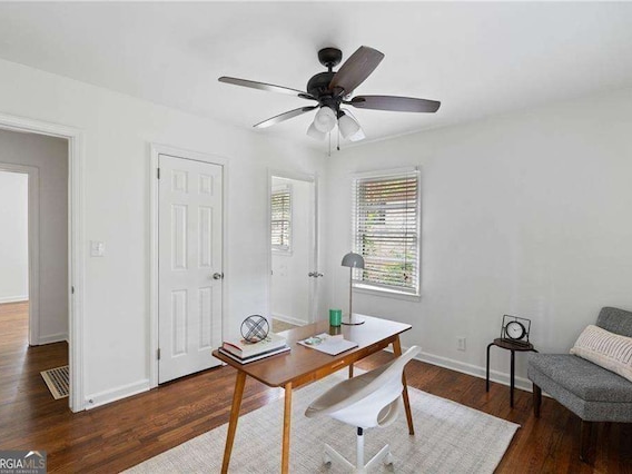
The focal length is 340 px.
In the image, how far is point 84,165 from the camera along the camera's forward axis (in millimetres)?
2622

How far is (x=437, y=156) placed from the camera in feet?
11.4

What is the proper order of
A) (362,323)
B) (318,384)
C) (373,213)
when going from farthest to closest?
(373,213) → (318,384) → (362,323)

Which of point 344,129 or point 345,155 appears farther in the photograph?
point 345,155

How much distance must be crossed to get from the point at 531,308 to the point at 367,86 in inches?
92.5

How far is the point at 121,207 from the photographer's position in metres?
2.82

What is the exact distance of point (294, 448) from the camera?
213 cm

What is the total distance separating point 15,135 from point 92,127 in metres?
2.20

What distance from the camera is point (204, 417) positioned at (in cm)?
252

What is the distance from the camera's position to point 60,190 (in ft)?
14.5

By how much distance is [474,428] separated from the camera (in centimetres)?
230

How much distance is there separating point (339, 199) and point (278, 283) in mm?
1680

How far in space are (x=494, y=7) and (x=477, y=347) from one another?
2803mm

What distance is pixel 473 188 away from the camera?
10.6 ft

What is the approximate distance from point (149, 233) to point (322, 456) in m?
2.21

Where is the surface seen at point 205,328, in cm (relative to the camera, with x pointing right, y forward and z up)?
(-108, 337, -90)

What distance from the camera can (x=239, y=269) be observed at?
11.9ft

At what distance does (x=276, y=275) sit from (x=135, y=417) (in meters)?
2.85

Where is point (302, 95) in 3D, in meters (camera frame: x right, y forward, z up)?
(-0.07, 1.88, 0.79)

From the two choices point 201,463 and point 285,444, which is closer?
point 285,444

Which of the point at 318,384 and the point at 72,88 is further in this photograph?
the point at 318,384

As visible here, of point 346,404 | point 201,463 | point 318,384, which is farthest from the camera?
point 318,384

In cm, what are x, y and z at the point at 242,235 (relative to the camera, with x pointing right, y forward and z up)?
(-78, 363, 2)
